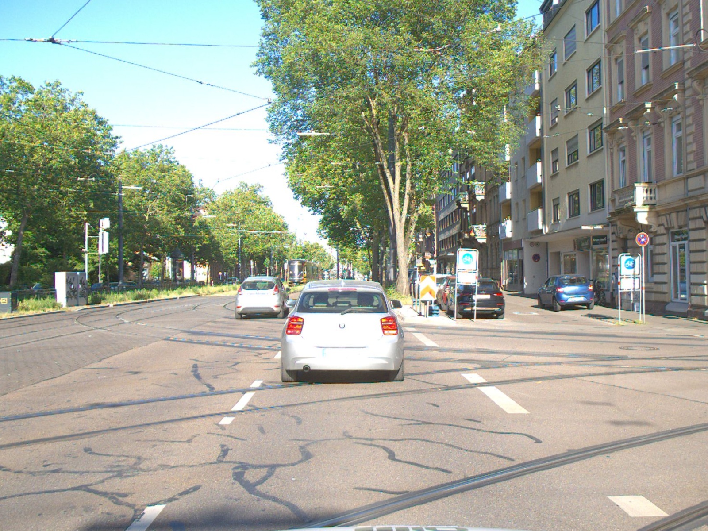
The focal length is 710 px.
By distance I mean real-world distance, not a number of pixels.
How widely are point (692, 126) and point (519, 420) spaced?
65.5 feet

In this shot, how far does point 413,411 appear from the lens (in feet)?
26.1

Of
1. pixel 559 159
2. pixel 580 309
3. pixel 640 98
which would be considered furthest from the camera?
pixel 559 159

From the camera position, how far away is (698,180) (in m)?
23.5

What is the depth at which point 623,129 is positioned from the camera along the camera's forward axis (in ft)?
99.0

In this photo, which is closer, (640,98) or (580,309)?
(640,98)

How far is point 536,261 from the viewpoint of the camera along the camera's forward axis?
50439 millimetres

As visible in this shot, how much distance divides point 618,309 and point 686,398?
2197 cm

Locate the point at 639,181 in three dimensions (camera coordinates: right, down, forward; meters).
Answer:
(11.71, -3.28, 28.96)

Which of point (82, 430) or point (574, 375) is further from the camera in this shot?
point (574, 375)

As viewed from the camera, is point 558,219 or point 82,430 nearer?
point 82,430

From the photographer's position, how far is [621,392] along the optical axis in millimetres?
9017

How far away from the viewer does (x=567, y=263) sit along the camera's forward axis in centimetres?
4045

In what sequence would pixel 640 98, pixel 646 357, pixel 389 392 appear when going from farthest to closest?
pixel 640 98 > pixel 646 357 > pixel 389 392

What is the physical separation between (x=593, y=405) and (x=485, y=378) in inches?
89.6

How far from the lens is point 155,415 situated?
7853 mm

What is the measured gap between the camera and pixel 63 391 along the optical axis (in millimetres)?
9648

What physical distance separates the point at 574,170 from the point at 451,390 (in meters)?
31.3

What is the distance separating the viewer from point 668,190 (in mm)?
26188

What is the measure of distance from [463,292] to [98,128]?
4975 centimetres

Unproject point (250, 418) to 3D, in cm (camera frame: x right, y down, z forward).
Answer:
(-109, 155, 761)

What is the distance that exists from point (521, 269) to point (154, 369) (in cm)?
4756

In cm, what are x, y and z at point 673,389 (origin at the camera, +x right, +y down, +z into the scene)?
(418, 154, 925)
